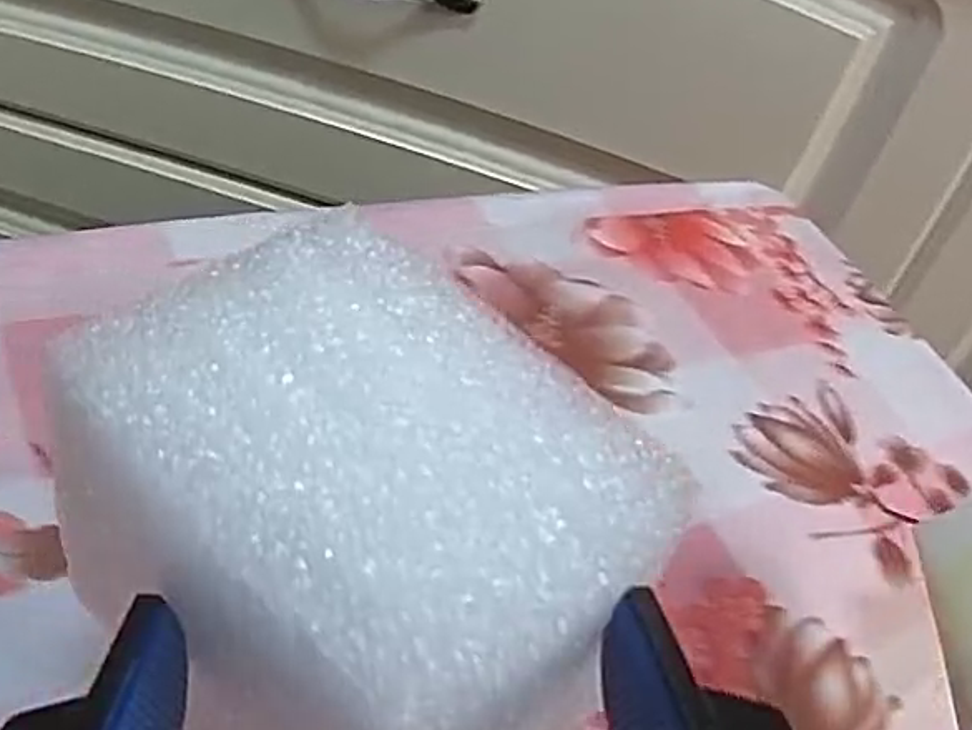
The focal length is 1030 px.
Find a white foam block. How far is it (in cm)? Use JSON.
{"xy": [386, 516], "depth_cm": 10.4}
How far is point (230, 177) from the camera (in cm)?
64.3
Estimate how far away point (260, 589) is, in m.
0.100
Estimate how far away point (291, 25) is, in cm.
56.7
